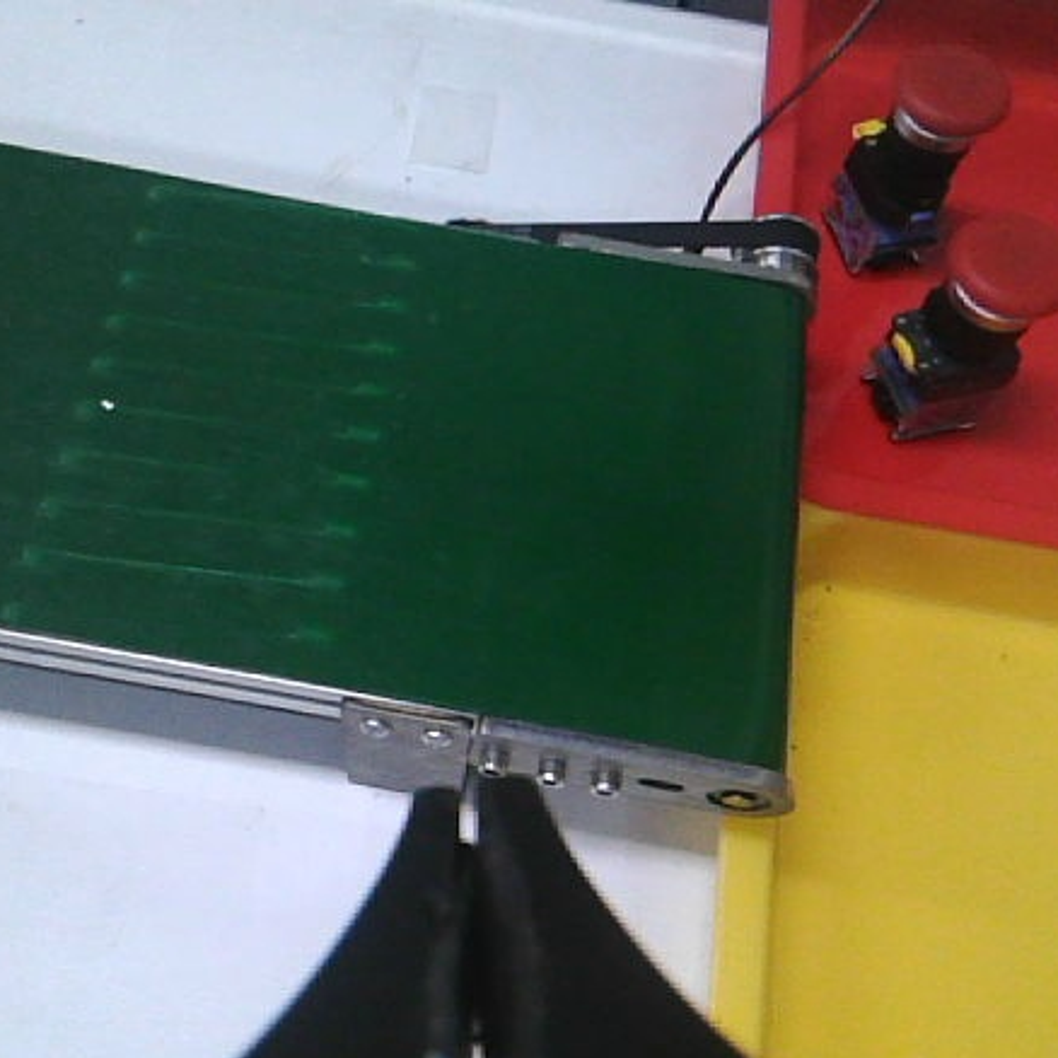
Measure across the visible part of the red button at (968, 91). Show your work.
True span ~ 3.6 cm
Edge pixels: (897, 91), (1008, 91)
Span in the image = 1008 - 897 = 111 px
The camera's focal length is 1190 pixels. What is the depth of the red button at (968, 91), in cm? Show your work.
Distance from the camera = focal length * true span / span in the image = 1190 * 3.6 / 111 = 38.6 cm
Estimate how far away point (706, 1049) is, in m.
0.070
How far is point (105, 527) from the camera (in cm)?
30.4
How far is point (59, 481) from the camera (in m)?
0.309
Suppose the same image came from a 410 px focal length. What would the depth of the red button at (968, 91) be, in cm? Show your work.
Distance from the camera = focal length * true span / span in the image = 410 * 3.6 / 111 = 13.3 cm
